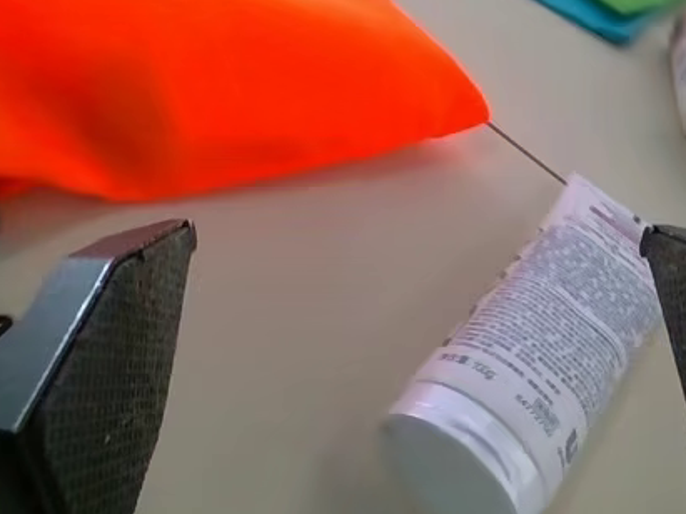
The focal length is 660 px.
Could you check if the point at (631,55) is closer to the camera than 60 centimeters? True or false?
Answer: True.
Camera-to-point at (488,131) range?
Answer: 27.9 centimeters.
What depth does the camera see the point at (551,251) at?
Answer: 21.2 centimeters.
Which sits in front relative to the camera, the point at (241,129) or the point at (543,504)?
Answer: The point at (543,504).
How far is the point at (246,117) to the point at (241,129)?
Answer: 0.4 centimeters.
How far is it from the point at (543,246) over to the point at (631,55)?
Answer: 21.4 centimeters.
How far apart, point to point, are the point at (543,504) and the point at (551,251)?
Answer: 8.5 centimeters.
